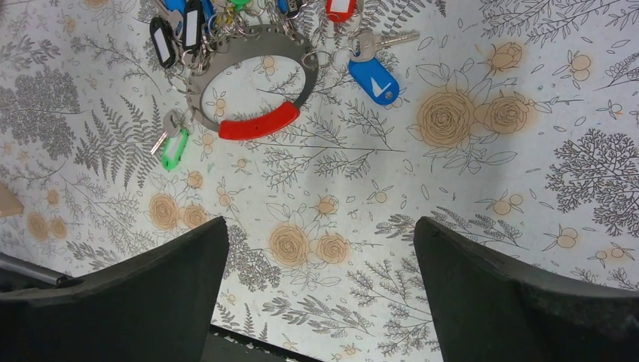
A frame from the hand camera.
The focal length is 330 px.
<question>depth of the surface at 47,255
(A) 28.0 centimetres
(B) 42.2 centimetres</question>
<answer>(B)</answer>
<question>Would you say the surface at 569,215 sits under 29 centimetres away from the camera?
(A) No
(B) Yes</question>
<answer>(B)</answer>
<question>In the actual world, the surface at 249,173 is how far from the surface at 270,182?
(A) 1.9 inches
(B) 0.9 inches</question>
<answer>(B)</answer>
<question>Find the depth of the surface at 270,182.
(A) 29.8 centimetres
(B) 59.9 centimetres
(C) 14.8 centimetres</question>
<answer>(A)</answer>
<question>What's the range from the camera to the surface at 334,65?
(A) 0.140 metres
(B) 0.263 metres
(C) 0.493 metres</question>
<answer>(B)</answer>
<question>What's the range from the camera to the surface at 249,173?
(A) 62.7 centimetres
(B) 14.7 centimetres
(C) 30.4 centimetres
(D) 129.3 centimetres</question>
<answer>(C)</answer>
